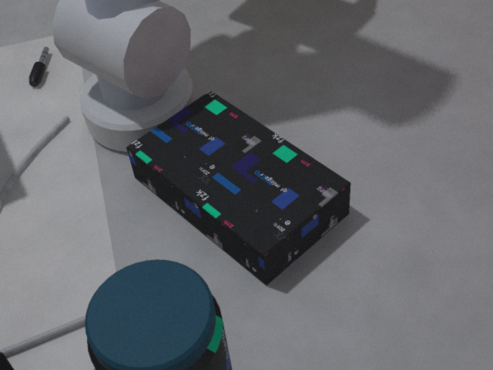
Looking at the spot at pixel (51, 130) and the box @ (240, 184), what sits nearer the lens is the box @ (240, 184).
Along the camera's viewing axis, the plug @ (38, 68) is 0.733 m out.
From the lens, the spot at pixel (45, 49) is about 0.759 m away.
Weighing the spot at pixel (402, 235) against the spot at pixel (186, 277) for camera distance, the nearer is the spot at pixel (186, 277).
The actual distance between the plug @ (38, 68) and the box @ (240, 184) is close to 0.293 m.
As far as I can tell, the spot at pixel (372, 363) is 0.501 m from the camera.
Along the camera's viewing axis, the spot at pixel (223, 104) is 0.633 m out.
The spot at pixel (220, 210) appears at a camera distance of 0.551 m.
